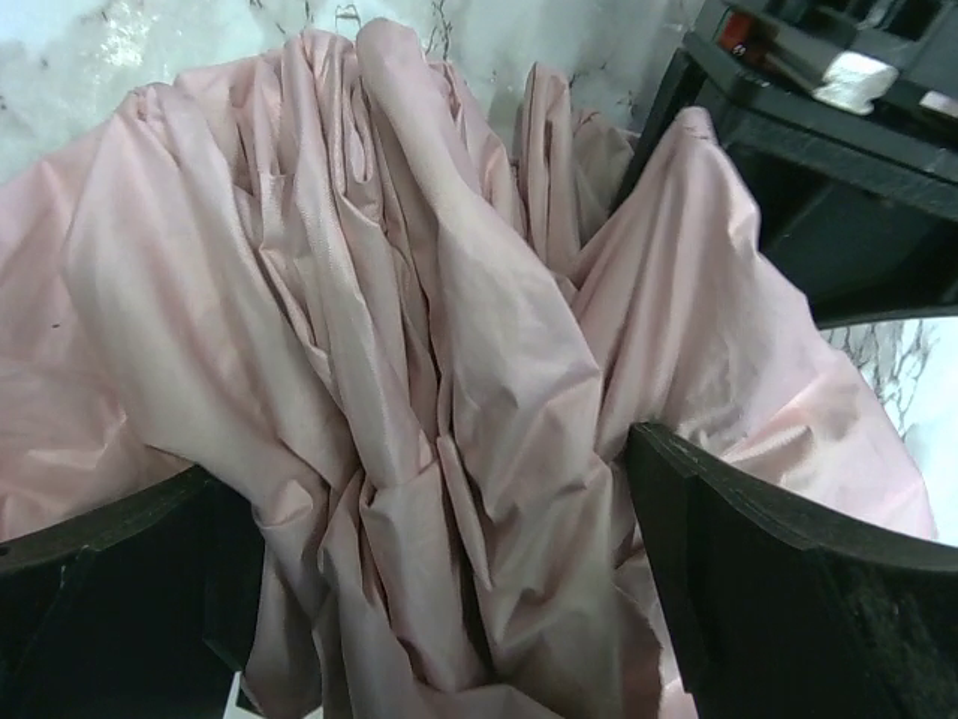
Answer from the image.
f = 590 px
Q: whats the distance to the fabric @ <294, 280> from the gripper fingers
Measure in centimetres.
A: 6.2
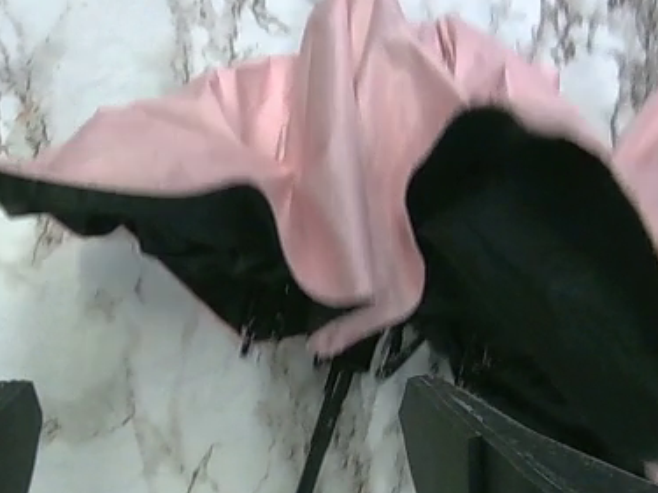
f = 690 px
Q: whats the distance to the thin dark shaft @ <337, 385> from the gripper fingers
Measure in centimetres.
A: 14.3
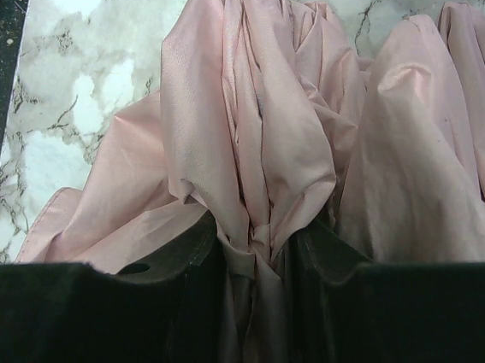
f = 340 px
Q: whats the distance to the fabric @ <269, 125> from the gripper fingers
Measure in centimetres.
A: 6.0
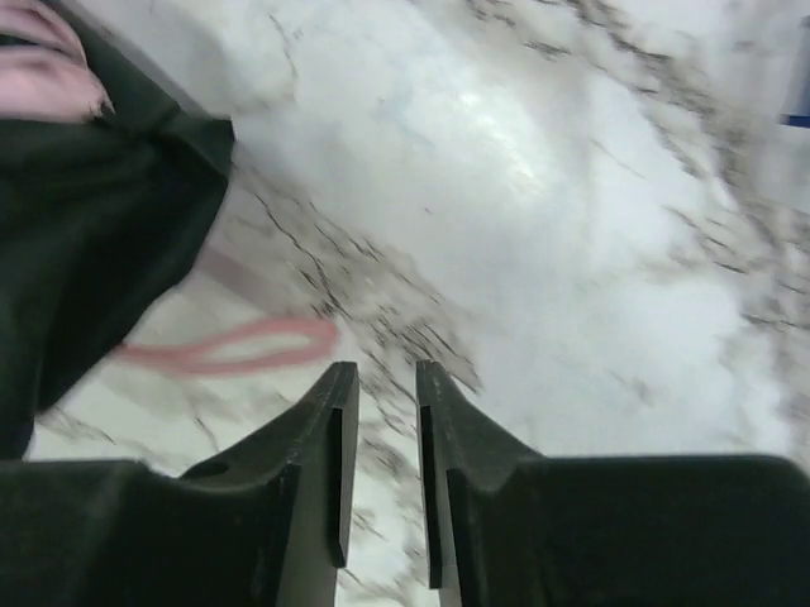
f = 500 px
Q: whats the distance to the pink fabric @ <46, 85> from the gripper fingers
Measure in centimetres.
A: 10.6
